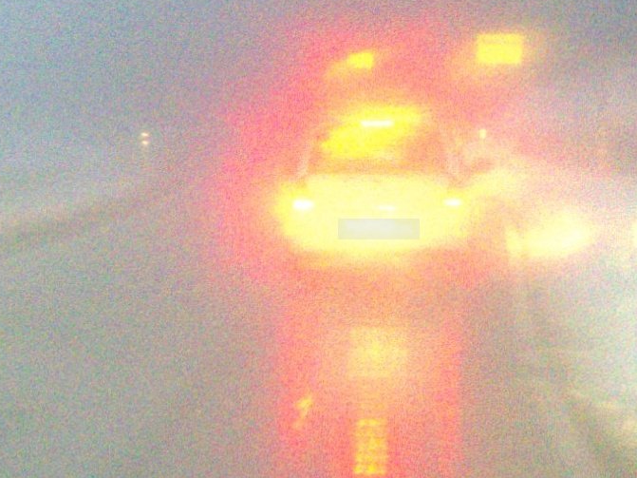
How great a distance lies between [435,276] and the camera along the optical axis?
1042 inches

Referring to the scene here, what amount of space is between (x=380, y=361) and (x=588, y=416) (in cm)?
996

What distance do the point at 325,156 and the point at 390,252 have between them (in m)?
0.95

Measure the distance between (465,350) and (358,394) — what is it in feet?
3.10

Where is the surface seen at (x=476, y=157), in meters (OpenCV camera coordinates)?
(1.29, -0.67, 26.75)

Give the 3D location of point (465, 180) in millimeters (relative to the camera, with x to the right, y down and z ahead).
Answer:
(1193, -473, 26560)

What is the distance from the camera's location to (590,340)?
2113cm

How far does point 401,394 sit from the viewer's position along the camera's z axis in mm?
26591

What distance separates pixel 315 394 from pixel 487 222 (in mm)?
1975

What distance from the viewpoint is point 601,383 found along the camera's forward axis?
18.2m

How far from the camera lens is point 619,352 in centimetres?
2004

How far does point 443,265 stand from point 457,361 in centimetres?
81

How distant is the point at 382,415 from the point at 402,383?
1.02 ft

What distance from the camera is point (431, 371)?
87.3ft

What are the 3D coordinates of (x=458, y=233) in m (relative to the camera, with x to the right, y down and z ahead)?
(1.13, -0.05, 26.58)

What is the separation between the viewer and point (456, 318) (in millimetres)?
26559

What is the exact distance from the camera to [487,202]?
26.6m

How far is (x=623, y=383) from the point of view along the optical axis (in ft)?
59.9
